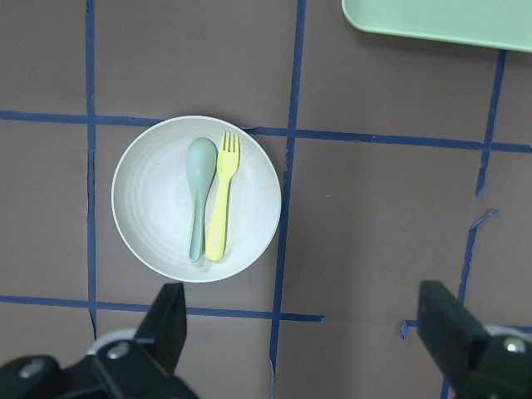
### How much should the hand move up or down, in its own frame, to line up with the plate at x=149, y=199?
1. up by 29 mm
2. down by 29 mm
2

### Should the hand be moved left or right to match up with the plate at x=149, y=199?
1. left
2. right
1

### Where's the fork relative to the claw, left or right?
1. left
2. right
1

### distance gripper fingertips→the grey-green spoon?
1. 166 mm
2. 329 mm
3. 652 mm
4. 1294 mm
2

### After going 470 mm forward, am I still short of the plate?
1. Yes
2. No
2

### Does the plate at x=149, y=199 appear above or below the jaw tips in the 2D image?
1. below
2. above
2

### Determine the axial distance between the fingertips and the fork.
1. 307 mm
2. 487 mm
1

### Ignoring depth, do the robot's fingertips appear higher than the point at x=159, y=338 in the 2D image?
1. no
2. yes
2

